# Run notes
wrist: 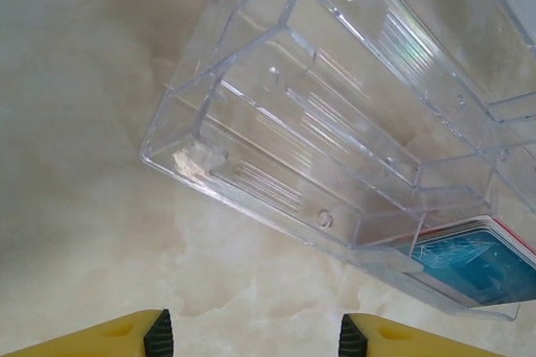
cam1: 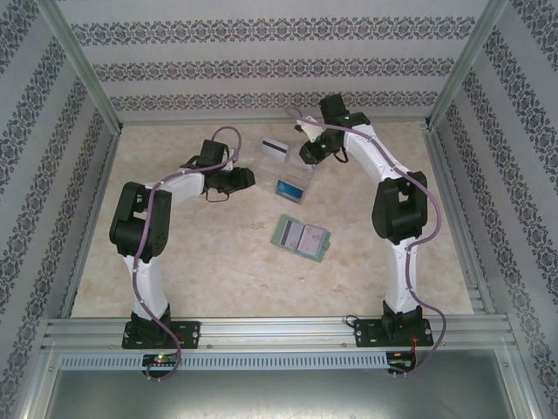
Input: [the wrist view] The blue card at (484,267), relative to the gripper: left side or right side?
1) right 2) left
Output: 1) right
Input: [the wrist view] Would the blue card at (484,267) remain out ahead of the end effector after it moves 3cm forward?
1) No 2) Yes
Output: 2) Yes
